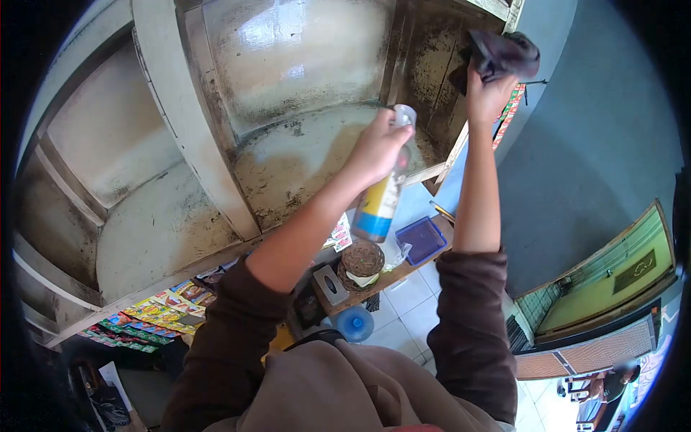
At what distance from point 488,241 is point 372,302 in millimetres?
1789

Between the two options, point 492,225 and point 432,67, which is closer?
point 492,225

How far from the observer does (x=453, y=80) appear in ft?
0.91

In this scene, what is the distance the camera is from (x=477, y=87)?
0.771 feet

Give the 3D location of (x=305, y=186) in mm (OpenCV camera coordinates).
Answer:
(-73, -59, 345)

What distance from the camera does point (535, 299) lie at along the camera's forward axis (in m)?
2.01

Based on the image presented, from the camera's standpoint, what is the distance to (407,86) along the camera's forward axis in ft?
1.41

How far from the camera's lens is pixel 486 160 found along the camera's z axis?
0.877ft

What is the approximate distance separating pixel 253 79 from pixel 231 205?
0.27 metres

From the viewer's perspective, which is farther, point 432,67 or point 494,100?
point 432,67

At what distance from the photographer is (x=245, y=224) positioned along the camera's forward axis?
261 millimetres

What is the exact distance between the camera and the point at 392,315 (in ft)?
6.02

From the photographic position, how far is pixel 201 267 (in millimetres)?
280

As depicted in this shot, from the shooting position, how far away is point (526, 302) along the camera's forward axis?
194.6 centimetres

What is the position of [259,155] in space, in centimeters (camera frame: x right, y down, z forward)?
(-17.0, -12.4, 37.1)

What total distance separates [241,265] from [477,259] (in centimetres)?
30.4

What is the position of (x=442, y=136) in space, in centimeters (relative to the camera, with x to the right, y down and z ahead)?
(18.4, -17.5, 39.6)

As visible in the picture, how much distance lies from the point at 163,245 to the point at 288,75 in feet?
1.26

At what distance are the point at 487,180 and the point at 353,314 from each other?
142.1cm

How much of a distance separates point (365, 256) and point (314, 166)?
101.0 cm
